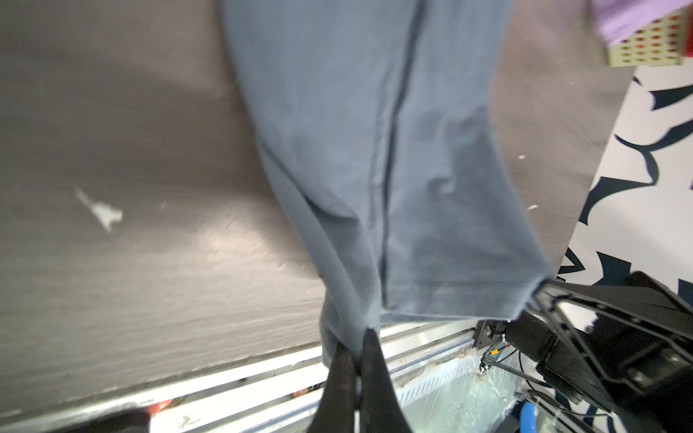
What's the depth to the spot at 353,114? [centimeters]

15.0 cm

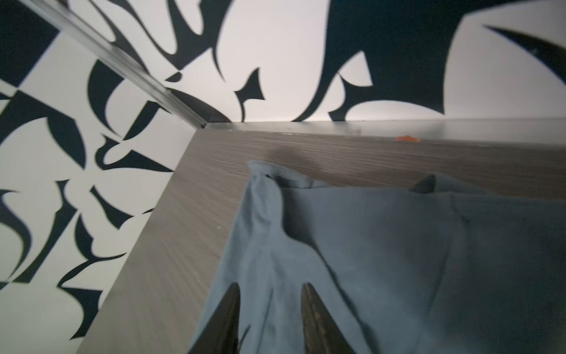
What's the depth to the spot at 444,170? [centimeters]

15.5 cm

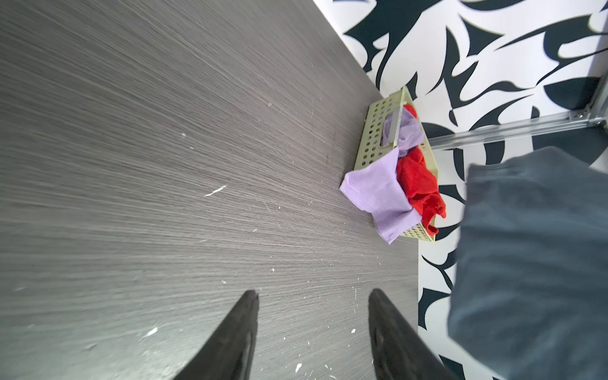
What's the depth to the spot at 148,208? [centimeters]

17.4 cm

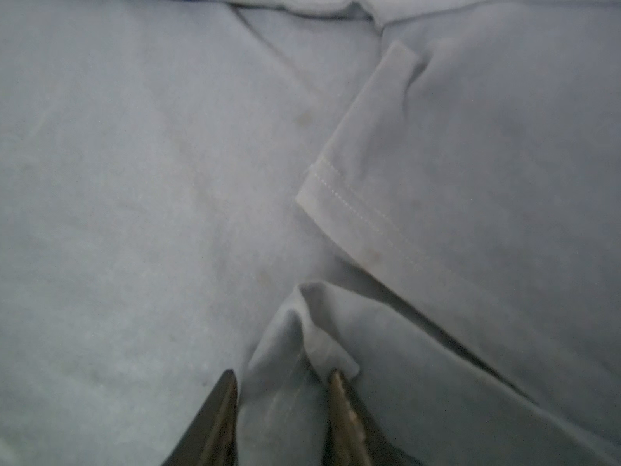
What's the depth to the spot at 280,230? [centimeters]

11.7 cm

